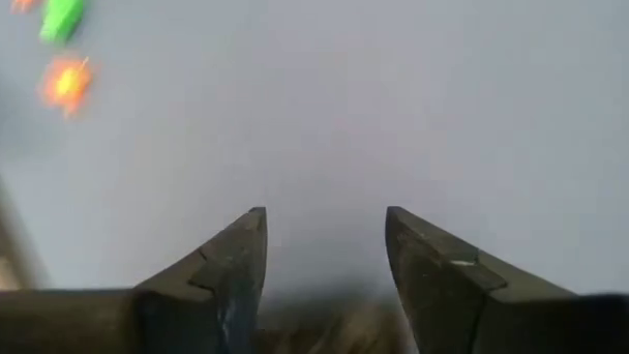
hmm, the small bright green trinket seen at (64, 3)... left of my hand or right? Left, that's it.
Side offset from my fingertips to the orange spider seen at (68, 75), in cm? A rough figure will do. Best guess: 17 centimetres to the left.
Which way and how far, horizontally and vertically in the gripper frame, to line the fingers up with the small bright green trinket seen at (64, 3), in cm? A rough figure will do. In gripper coordinates, pointing the fingers straight at the small bright green trinket seen at (64, 3) calls for a shift of 16 centimetres to the left and 8 centimetres up.
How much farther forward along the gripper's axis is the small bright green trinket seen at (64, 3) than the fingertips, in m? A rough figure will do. 0.15 metres.
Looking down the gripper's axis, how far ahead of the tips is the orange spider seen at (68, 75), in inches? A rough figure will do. The orange spider seen at (68, 75) is 5 inches ahead.
